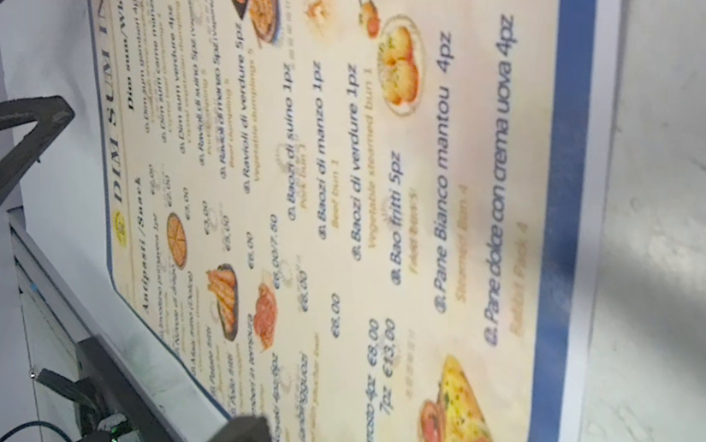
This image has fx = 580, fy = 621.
What's the depth of the spot at (72, 195) in this frame? In cm, please. Answer in JSON. -> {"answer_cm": 41.3}
What's the depth of the spot at (352, 222) in this frame? In cm, please. Answer in JSON. -> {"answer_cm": 17.2}
What's the depth of the spot at (236, 435) in this frame? In cm, please. Answer in JSON. -> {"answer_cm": 10.0}
What's the depth of the spot at (539, 78) in this frame? In cm, please. Answer in JSON. -> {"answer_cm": 10.6}
What's the depth of the spot at (566, 385) in this frame? In cm, please. Answer in JSON. -> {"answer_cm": 12.1}
What's the depth of the spot at (278, 292) in this frame? In cm, please. Answer in JSON. -> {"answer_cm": 21.8}
Say the depth of the spot at (588, 42). In cm, please. Answer in JSON. -> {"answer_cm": 9.5}
I need the actual distance from the spot at (72, 195) to the spot at (352, 222), not the on-screen one. In cm, please. Answer in JSON. -> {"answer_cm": 29.4}
